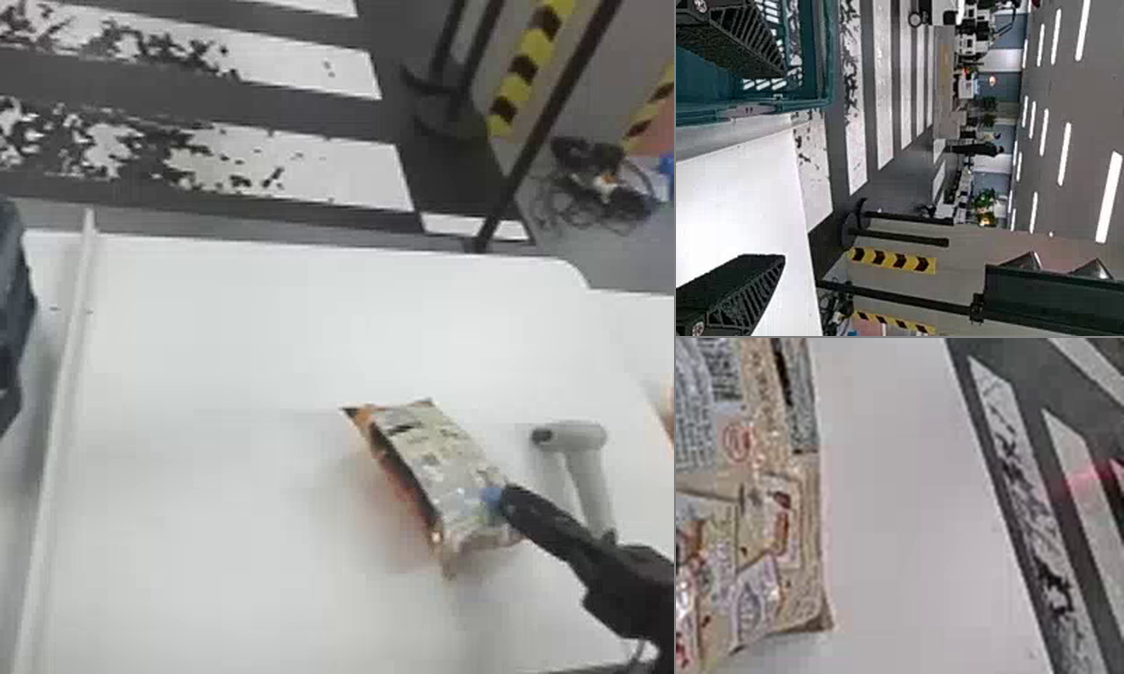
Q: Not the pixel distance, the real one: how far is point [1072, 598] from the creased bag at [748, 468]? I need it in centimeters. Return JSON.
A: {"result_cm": 260}
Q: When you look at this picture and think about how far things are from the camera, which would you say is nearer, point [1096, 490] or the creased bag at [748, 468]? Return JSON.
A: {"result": "creased bag at [748, 468]"}
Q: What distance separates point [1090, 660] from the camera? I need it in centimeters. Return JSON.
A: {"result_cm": 259}
